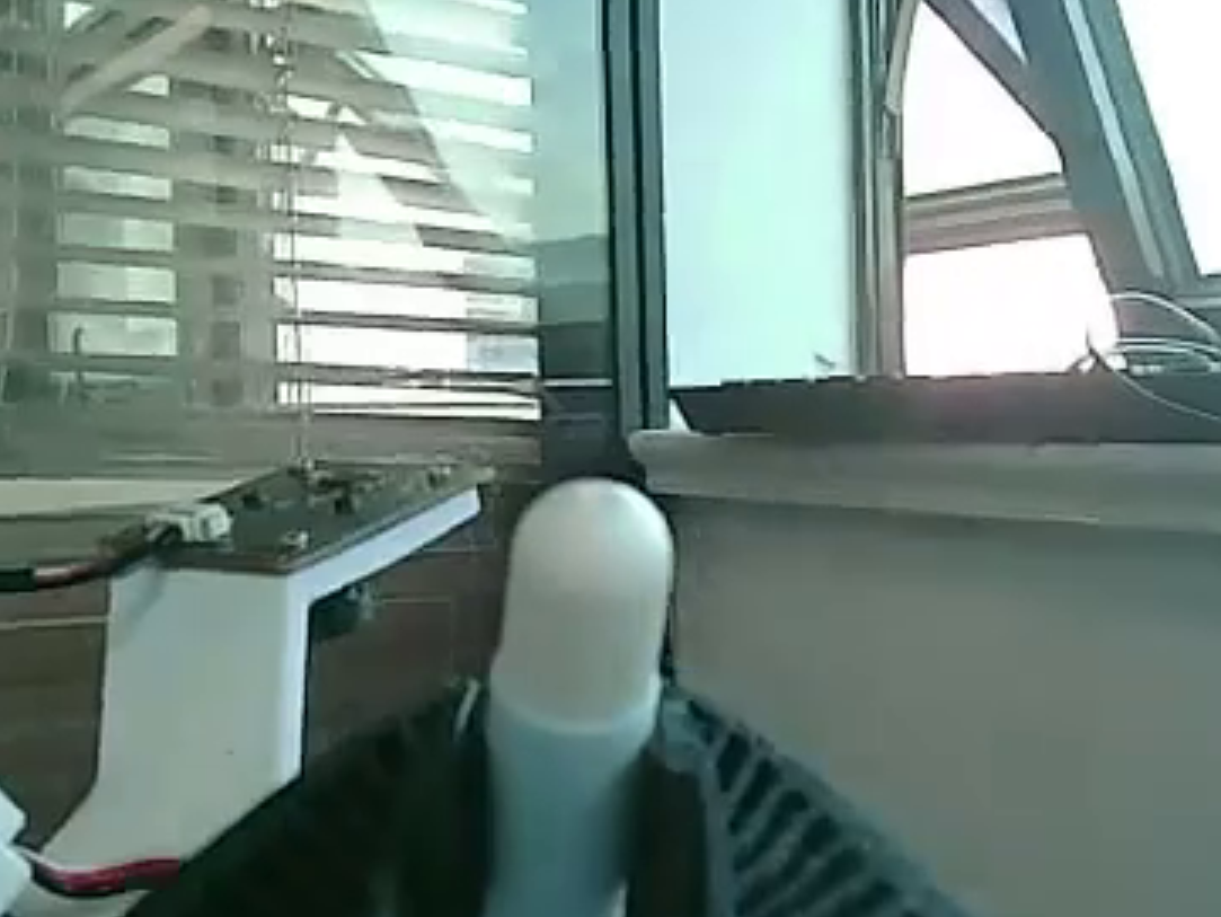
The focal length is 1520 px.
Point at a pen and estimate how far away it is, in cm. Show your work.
Position in the image: (546, 803)
Opposite edges: (489, 856), (631, 869)
Apparent size = √((631 - 489)² + (869 - 856)²) = 143 px
True size ≈ 1.2 cm
Distance from the camera = focal length × true size / apparent size = 1520 × 1.2 / 143 = 12.8 cm
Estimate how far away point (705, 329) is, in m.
0.871
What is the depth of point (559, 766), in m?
0.124
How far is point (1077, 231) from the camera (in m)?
1.122
